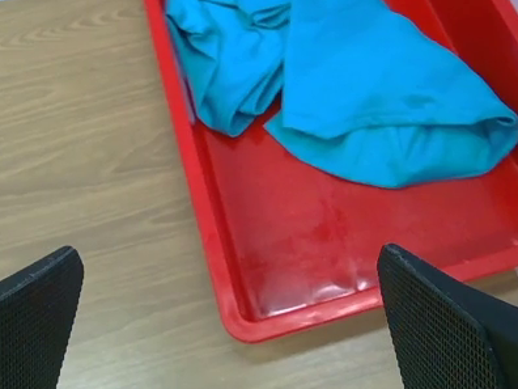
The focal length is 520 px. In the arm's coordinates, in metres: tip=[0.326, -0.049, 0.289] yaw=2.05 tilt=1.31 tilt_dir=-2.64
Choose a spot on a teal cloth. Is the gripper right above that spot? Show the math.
Teal cloth: at (383, 109)
Spot straight below the gripper: (266, 365)
Gap right in the image ≈ 0.107 m
Gap up in the image ≈ 0.201 m
Image right, in the arm's axes = (cos(yaw), sin(yaw)) = (cos(2.05), sin(2.05)) = (-0.461, 0.887)
Image up, in the arm's axes = (-sin(yaw), cos(yaw)) = (-0.887, -0.461)
Move = gap right × image right + gap up × image up = 0.107 × (-0.461, 0.887) + 0.201 × (-0.887, -0.461) = (-0.228, 0.002) m
Target = tip + move = (0.326, -0.049) + (-0.228, 0.002) = (0.098, -0.047) m
Distance to move = √((-0.228)² + 0.002²) = 0.228 m
Lined up (within 0.02 m)? 0.228 ≥ 0.02, so no
